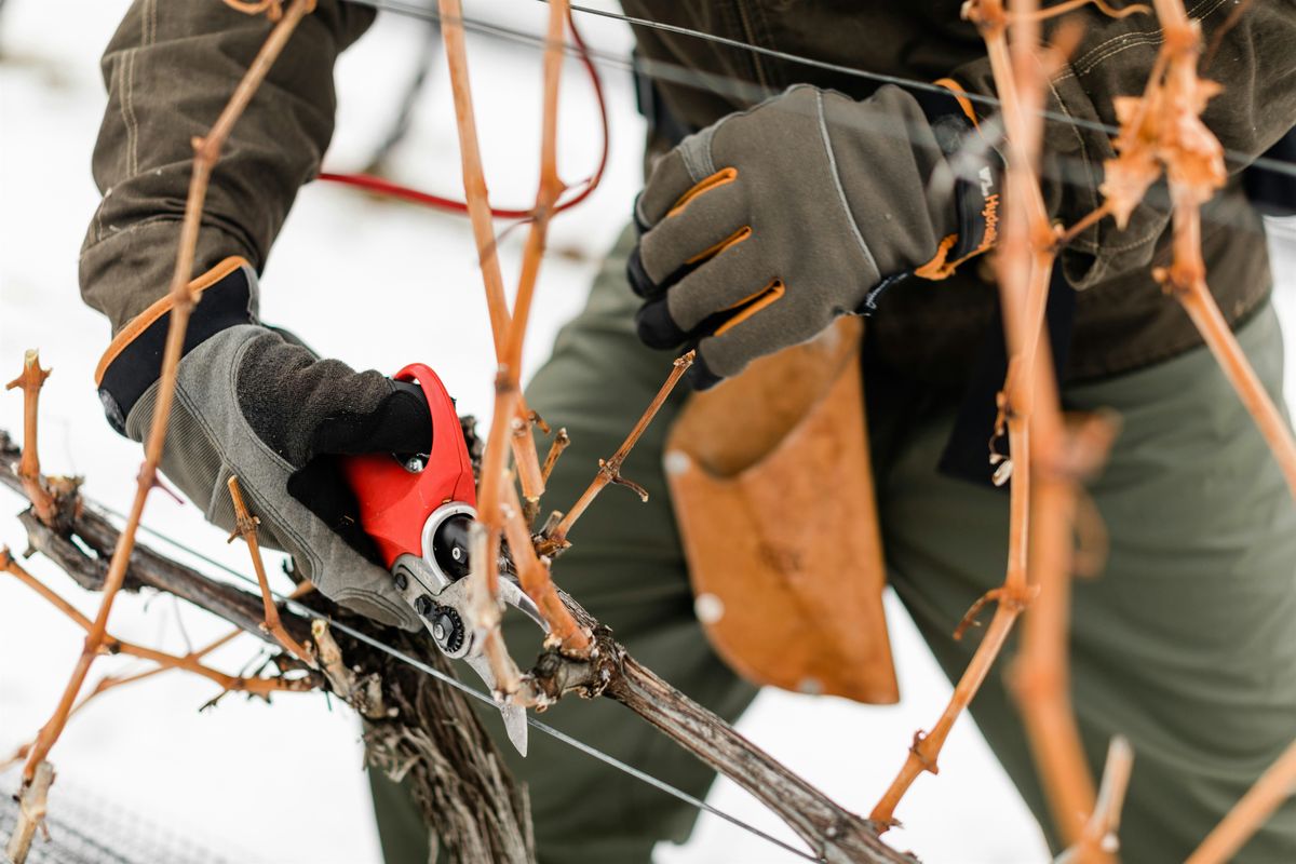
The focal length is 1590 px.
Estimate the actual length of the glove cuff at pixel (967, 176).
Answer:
close to 8.9 centimetres
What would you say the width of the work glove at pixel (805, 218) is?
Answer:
The work glove at pixel (805, 218): about 10.9 centimetres.
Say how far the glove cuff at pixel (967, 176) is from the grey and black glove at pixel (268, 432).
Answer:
It's about 35.6 centimetres.
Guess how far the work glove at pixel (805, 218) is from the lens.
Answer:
Roughly 76.3 centimetres from the viewpoint.
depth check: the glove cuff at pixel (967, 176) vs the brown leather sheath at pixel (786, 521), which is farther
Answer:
The brown leather sheath is further away.
